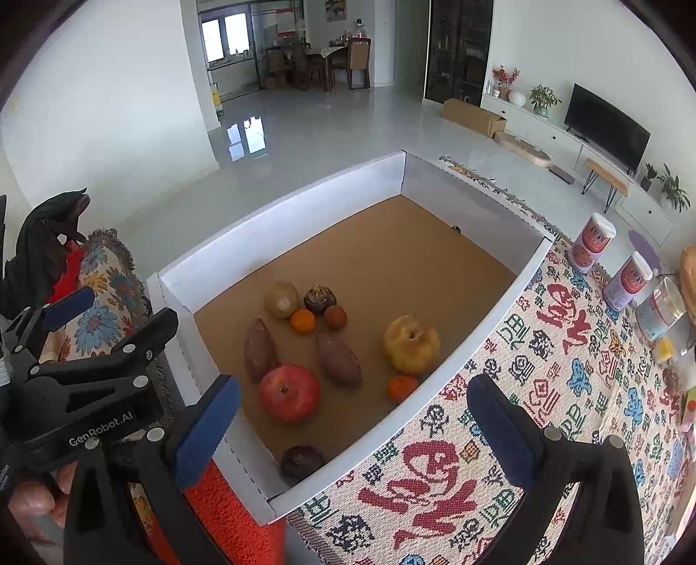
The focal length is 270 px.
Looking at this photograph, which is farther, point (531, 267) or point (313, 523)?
point (531, 267)

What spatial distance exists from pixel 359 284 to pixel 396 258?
78mm

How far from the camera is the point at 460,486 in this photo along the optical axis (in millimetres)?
226

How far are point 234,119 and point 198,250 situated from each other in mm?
3268

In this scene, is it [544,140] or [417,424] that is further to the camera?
[544,140]

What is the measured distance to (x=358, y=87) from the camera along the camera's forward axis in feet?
10.149

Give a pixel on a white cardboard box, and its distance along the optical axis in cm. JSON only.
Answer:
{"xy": [279, 209], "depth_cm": 34.4}

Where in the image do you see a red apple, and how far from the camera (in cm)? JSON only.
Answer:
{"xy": [289, 392], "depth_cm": 24.2}

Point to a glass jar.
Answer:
[664, 311]

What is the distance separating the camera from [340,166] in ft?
5.312

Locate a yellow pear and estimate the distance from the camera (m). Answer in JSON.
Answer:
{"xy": [411, 344], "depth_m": 0.274}

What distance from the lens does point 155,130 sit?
1.087 metres

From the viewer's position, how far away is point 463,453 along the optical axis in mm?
249

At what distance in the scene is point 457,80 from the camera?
82.16 inches

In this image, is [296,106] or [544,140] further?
[296,106]

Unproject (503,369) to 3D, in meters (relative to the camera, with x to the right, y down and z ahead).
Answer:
(0.198, 0.092, 0.304)

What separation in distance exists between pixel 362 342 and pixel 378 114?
2774 millimetres

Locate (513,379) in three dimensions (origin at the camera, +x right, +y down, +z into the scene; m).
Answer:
(0.212, 0.105, 0.295)

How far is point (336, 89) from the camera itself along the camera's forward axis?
120.70 inches

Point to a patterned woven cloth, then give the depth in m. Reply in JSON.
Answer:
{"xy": [544, 391], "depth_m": 0.280}

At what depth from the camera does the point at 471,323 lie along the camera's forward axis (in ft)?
1.108

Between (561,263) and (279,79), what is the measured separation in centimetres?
500.0
